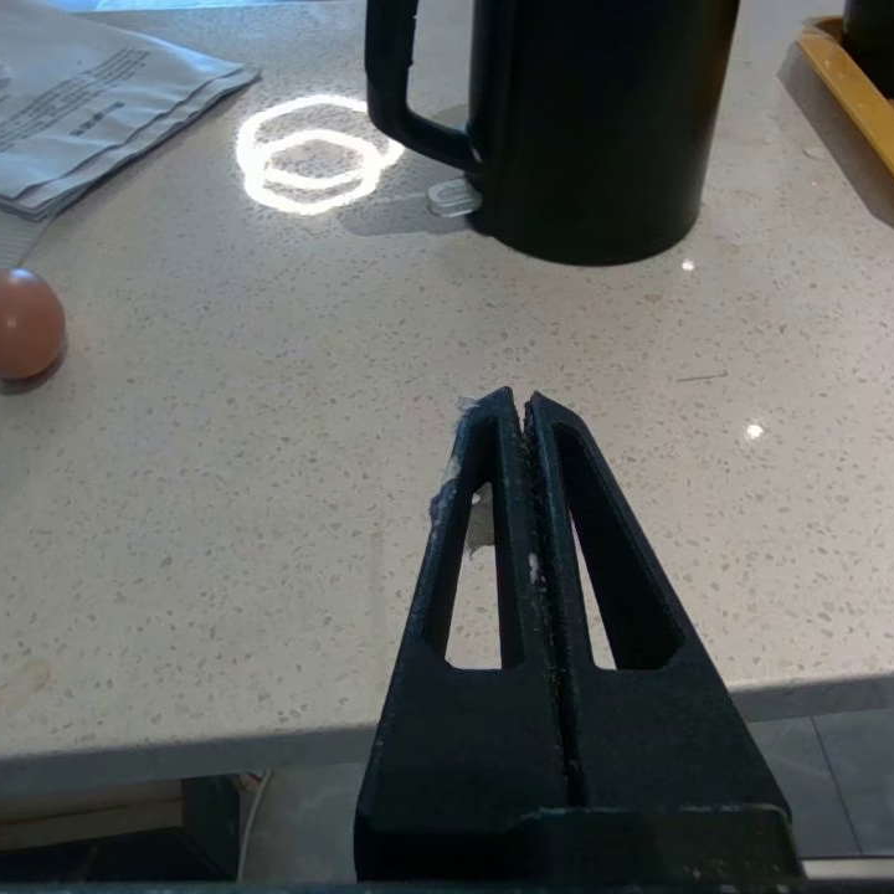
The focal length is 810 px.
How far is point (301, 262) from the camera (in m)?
0.450
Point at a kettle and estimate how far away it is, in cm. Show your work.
Position in the image: (579, 150)
Edges: (383, 132), (712, 132)
Size in pixels = 712 - 383 = 329 px
Physical size ≈ 16.9 cm
Distance from the camera = focal length · physical size / size in pixels = 810 · 16.9 / 329 = 41.6 cm
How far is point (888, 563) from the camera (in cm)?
32.4
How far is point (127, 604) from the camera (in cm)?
31.8
